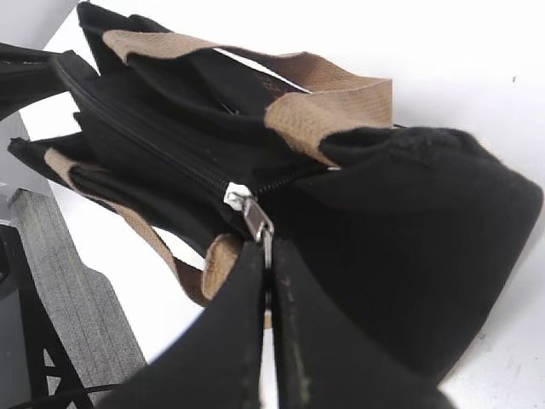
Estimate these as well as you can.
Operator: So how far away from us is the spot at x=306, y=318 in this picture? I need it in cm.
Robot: Close to 8.0 cm.
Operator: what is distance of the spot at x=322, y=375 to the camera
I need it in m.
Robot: Maybe 0.062 m.
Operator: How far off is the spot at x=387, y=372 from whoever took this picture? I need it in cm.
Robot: Somewhere near 6.3 cm.
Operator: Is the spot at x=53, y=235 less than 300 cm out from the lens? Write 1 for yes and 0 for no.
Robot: 1
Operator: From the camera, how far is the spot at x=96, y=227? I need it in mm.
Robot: Roughly 485 mm from the viewpoint.
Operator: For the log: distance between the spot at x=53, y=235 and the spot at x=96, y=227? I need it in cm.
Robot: Straight line: 129.2 cm.
